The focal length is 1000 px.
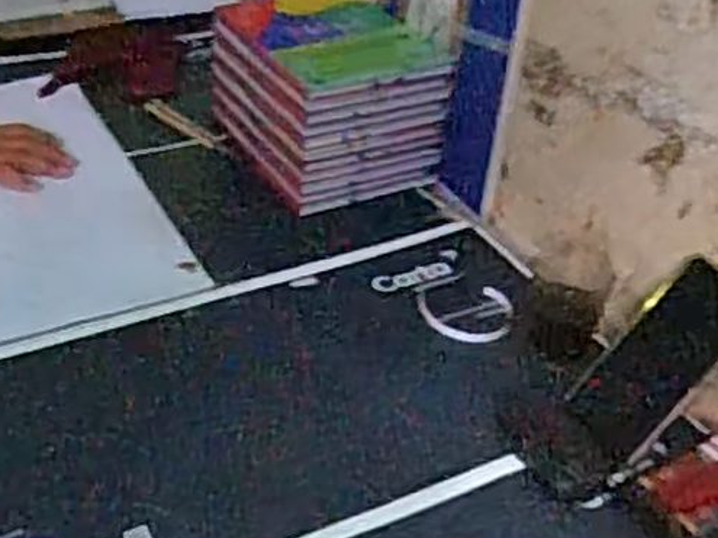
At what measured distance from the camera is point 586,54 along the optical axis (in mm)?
894

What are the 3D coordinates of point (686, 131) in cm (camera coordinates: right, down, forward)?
(26.0, -11.1, 80.3)

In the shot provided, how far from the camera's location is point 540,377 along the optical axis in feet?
2.812

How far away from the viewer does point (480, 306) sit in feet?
3.092

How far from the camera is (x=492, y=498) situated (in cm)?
76.0

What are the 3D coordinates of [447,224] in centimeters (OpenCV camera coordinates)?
(9.1, -4.8, 104.3)

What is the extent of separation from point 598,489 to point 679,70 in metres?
0.330

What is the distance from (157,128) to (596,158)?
0.539m

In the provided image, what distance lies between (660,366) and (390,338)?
22.8 cm

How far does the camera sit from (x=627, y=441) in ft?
2.586

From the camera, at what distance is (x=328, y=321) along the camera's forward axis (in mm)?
911

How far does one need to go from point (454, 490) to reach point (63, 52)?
0.826m

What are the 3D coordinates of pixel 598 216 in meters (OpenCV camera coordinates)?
(0.215, -0.049, 0.912)

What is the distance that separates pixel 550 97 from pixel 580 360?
25.6 cm

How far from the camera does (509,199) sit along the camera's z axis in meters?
1.024

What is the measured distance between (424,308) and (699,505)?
298mm

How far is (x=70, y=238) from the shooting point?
3.213 feet

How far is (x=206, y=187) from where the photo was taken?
1.177 metres
